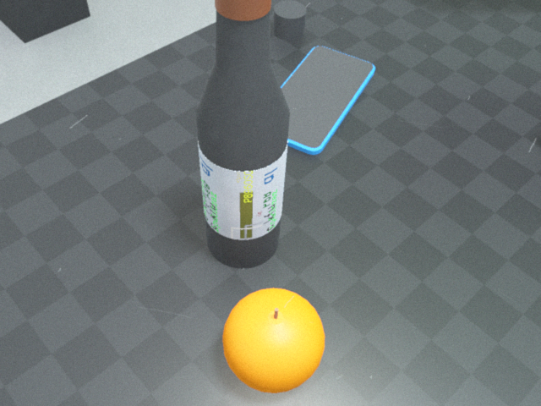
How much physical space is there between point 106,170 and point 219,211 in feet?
0.531

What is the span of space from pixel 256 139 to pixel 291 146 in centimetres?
19.6

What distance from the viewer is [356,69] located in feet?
1.962

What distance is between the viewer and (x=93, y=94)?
1.869ft

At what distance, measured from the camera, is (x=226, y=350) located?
36.1 centimetres

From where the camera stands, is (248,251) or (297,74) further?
(297,74)

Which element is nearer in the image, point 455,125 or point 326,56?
point 455,125

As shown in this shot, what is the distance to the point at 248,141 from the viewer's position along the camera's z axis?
33.7 cm

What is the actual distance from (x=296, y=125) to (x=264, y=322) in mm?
245

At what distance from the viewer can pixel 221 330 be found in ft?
1.348

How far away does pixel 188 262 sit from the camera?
0.447 meters

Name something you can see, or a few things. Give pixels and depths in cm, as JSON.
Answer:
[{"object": "bottle", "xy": [243, 139], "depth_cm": 33.6}]

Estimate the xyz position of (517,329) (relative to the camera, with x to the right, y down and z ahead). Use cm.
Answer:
(18.6, 9.5, 42.1)

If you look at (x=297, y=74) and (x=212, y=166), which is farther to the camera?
(x=297, y=74)

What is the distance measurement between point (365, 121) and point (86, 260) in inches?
11.65

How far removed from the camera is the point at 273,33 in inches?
25.51

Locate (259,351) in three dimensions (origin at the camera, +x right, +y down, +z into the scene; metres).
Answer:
(-0.006, 0.091, 0.342)

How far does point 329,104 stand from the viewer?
0.561 meters
